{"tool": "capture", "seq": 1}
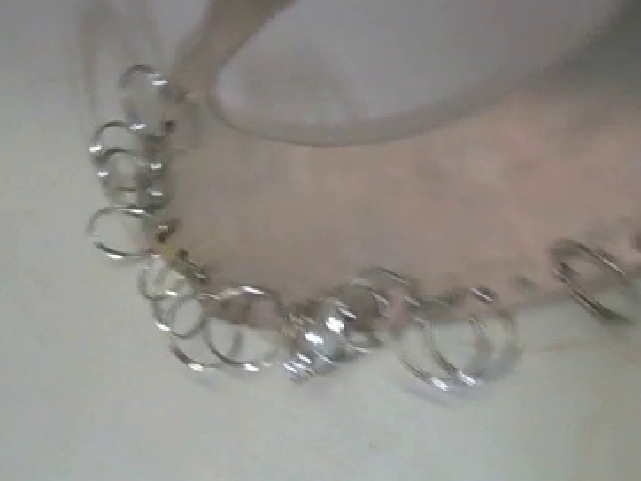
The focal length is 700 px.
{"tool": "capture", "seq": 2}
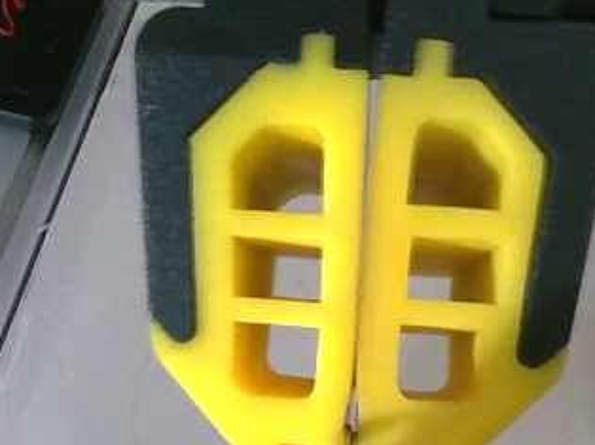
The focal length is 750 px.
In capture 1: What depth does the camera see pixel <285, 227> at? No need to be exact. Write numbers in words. Twenty centimetres.
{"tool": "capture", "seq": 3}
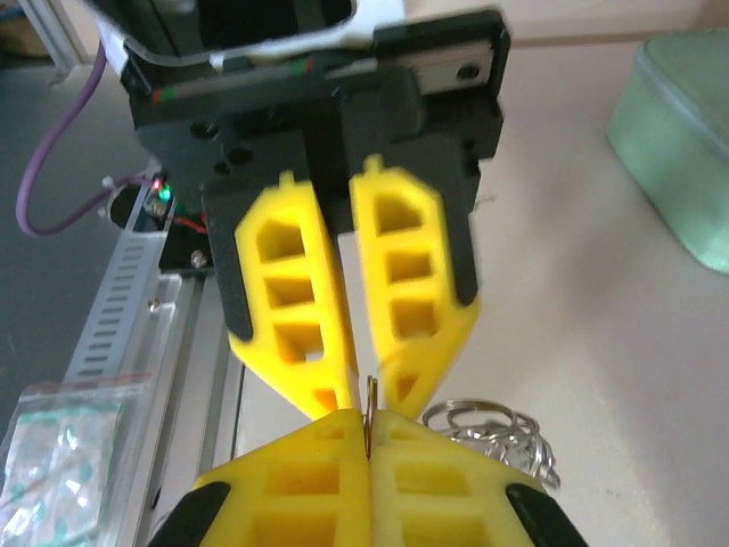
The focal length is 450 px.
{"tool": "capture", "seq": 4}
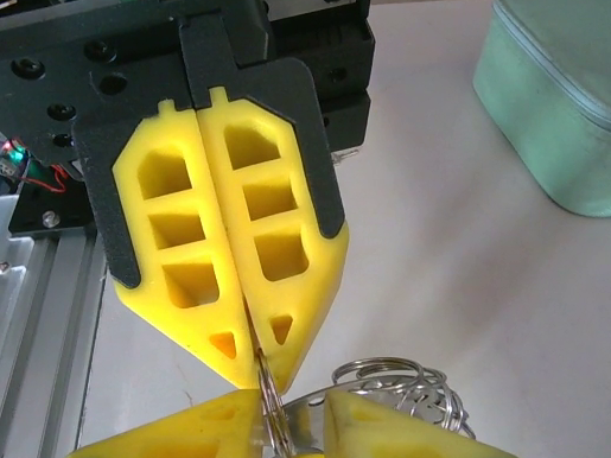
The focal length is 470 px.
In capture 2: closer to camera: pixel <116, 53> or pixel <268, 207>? Pixel <268, 207>.
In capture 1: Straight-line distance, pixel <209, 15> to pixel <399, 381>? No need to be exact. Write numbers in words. Twelve centimetres.
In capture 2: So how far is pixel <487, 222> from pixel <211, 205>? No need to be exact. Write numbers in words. Three centimetres.
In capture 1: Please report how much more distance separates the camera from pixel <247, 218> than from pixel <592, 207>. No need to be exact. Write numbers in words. Four centimetres.
